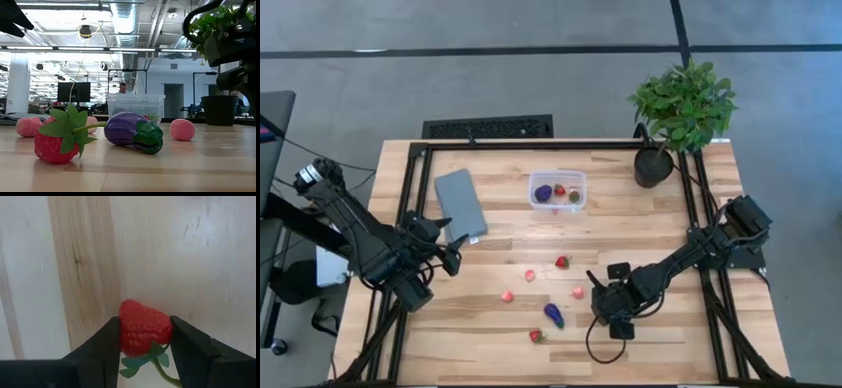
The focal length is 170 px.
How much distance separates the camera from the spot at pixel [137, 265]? 4 inches or so.
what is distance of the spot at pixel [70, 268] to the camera Somewhere near 4 inches.
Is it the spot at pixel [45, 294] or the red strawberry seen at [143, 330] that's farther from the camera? The spot at pixel [45, 294] is further away.
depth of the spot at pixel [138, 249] Estimated at 4 inches.
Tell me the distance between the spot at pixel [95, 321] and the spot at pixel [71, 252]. ~2 inches
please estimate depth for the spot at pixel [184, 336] 3 inches, roughly.
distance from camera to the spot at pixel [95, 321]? 5 inches, roughly.
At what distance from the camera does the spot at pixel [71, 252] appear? It's 4 inches away.
